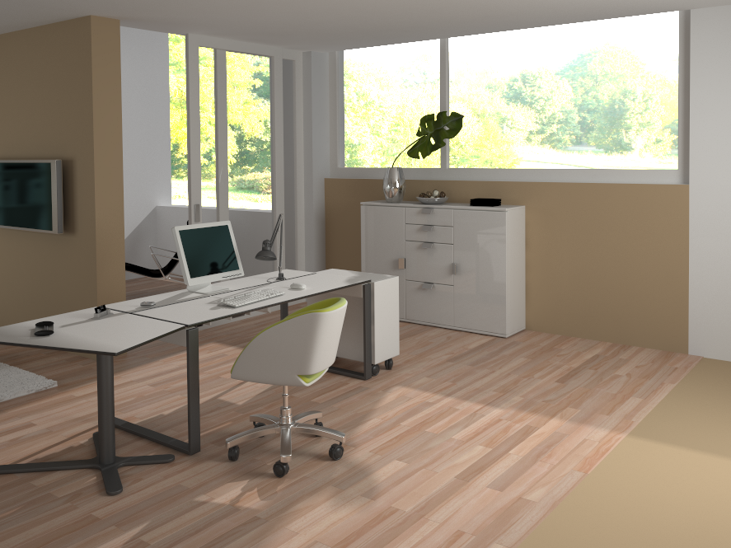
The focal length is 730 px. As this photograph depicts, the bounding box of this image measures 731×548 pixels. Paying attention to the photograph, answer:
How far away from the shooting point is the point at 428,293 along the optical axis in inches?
260

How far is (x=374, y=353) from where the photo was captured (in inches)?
203

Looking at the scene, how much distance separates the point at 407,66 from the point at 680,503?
188 inches

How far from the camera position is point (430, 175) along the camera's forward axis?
6.95 m

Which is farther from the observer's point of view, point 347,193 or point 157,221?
point 157,221

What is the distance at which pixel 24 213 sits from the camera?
5.86m

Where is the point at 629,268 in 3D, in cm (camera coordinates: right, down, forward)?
(211, -5, 588)

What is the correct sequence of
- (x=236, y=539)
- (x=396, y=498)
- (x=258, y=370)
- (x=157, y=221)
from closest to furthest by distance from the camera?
(x=236, y=539) → (x=396, y=498) → (x=258, y=370) → (x=157, y=221)

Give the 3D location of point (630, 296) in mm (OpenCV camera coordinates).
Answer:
(2125, 171, 5904)

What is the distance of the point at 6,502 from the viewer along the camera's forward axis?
11.3ft

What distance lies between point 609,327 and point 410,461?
9.39ft

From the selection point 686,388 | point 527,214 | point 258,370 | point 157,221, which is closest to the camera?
point 258,370

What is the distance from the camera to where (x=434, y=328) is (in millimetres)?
6587

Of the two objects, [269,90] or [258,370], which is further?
[269,90]

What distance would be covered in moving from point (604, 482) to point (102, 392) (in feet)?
8.15

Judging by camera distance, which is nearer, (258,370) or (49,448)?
(258,370)

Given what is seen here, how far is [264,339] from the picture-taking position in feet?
12.2

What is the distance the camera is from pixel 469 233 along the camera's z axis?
6.27m

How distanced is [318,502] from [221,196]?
3796 millimetres

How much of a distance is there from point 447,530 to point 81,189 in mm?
3859

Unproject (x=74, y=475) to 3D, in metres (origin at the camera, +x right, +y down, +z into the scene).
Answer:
(-1.44, 0.98, 3.73)

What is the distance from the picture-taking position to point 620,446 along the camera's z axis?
13.2ft

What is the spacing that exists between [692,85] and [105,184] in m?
4.53
